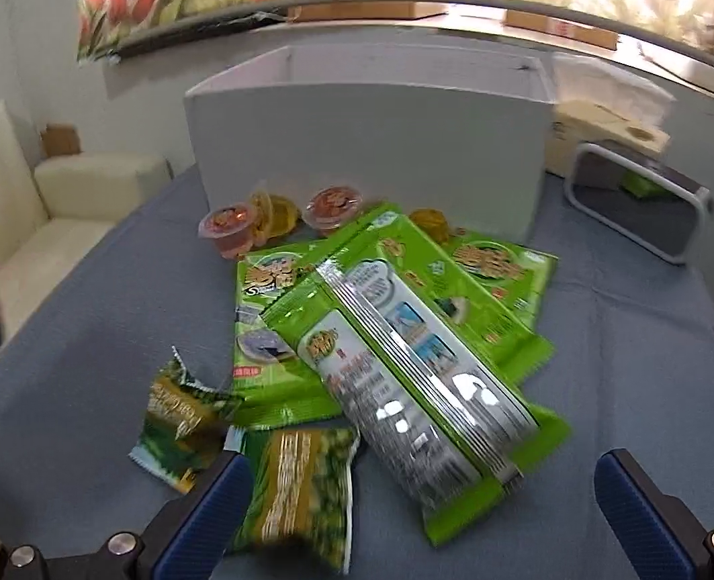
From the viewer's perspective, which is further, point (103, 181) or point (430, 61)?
point (103, 181)

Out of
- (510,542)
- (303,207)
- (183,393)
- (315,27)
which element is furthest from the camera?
(315,27)

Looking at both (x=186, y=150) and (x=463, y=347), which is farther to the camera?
(x=186, y=150)

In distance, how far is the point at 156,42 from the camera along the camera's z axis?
2.160ft

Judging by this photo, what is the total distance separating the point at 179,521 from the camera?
7.5 cm

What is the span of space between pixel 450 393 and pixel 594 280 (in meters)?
0.18

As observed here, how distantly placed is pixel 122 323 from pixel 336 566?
23.1cm

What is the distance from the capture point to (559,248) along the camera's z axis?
0.30 m

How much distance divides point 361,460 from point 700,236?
1.037 ft

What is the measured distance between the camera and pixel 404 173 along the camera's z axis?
29.6 cm

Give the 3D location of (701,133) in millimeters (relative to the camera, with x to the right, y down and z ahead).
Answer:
(485, -253, 416)

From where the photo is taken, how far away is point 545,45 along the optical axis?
46.5 cm

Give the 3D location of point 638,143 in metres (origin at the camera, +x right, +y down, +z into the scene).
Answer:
(0.260, -0.151, 0.310)

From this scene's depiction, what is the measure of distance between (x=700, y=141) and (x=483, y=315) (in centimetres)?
54.2

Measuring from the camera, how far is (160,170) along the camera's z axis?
2.835 feet

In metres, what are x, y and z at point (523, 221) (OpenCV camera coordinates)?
(0.124, -0.054, 0.291)

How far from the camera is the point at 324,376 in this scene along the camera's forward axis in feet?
0.65

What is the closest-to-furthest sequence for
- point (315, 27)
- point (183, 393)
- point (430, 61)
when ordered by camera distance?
point (183, 393)
point (430, 61)
point (315, 27)

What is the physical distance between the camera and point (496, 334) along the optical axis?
0.646 feet

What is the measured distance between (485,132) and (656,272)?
0.609ft

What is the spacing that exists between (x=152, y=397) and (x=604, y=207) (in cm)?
38.1

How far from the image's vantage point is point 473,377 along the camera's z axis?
0.17 meters

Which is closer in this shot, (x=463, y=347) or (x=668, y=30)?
(x=463, y=347)
